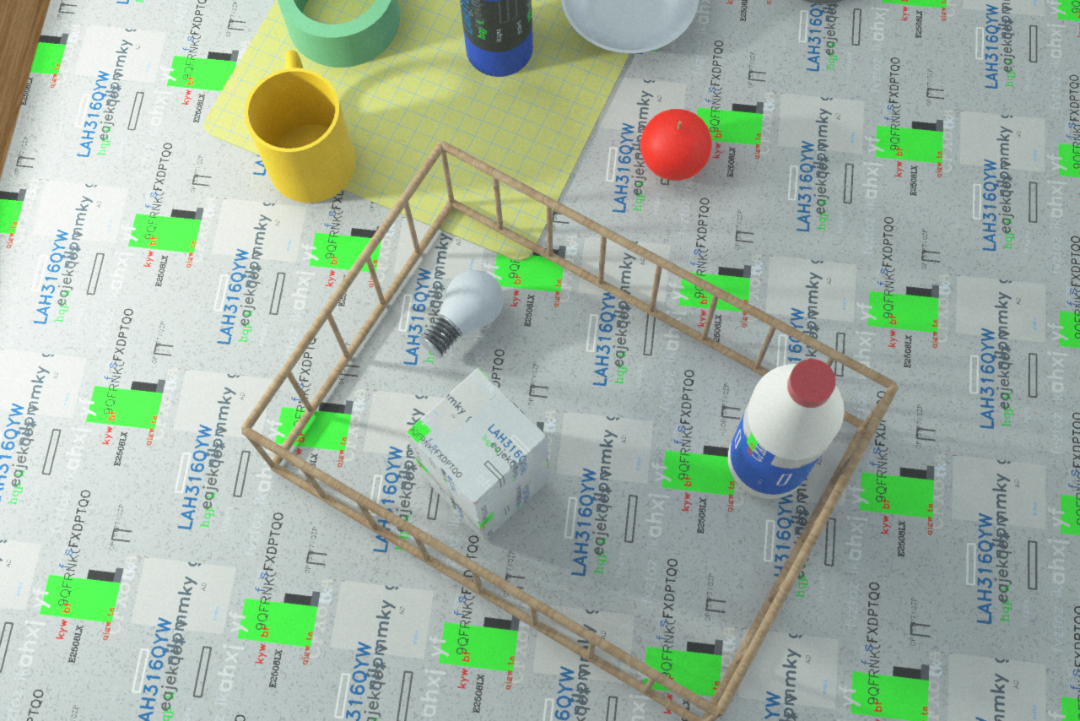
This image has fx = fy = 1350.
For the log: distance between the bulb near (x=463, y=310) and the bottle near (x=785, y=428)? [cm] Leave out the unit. 29
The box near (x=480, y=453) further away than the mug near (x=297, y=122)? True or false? false
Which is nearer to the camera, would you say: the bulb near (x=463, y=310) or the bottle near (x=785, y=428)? bottle
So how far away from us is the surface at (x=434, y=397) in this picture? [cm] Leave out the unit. 110
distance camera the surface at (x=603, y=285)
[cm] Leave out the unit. 112
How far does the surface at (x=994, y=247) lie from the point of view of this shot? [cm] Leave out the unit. 113
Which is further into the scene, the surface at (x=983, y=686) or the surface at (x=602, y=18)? surface at (x=602, y=18)
